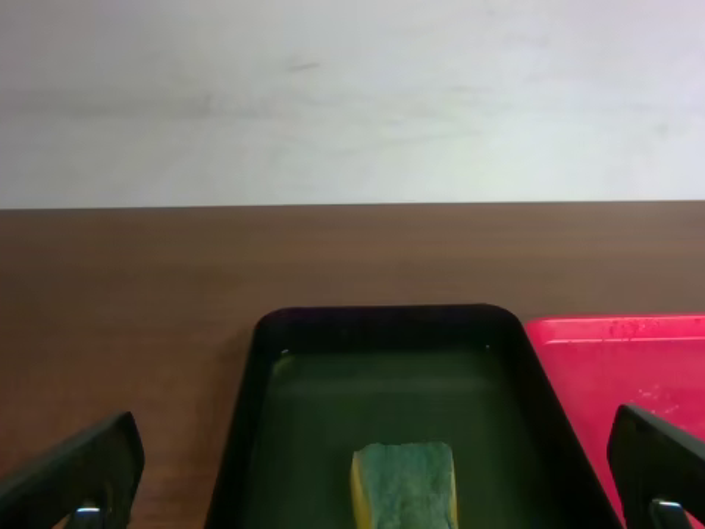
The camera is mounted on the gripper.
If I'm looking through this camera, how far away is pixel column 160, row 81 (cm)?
56.6 cm
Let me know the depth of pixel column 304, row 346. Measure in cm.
36.4 cm
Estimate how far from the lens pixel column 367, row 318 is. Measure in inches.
14.0 in
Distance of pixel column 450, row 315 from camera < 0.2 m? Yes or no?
no
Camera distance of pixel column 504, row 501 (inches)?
10.1 in
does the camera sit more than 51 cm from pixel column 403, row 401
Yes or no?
no
